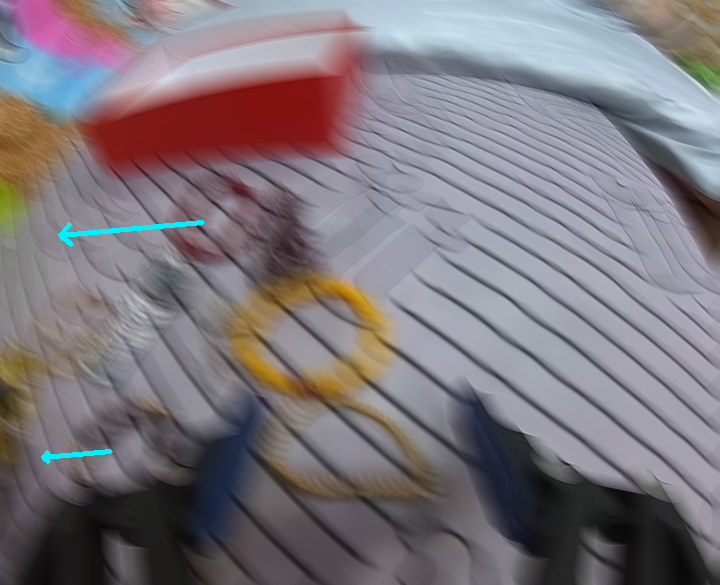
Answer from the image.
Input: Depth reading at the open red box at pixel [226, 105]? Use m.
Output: 0.223
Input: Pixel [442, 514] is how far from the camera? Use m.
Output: 0.117
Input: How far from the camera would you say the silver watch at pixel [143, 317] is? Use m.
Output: 0.176
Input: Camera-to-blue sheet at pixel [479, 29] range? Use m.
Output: 0.398
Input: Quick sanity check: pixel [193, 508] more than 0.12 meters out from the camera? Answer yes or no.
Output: No
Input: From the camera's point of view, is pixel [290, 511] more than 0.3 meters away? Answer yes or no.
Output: No
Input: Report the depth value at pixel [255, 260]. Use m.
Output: 0.183
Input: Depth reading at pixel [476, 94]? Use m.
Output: 0.310
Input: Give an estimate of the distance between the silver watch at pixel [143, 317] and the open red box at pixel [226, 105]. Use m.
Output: 0.155
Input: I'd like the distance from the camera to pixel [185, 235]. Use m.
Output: 0.207
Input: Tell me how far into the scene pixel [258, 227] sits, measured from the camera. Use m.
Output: 0.211
